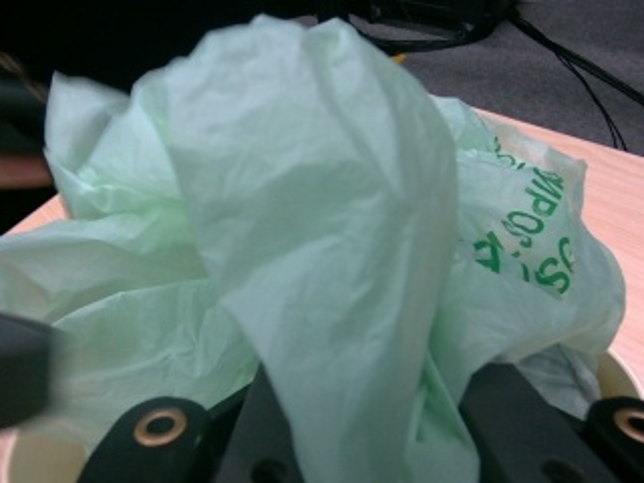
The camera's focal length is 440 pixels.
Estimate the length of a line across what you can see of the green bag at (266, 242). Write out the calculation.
Physical size ~ 13.5 cm
Edge pixels: (72, 214), (622, 295)
Size in pixels = sqrt((622 - 72)**2 + (295 - 214)**2) = 556 px
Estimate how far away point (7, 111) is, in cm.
11.6
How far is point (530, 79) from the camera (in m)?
1.39
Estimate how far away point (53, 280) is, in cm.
11.6
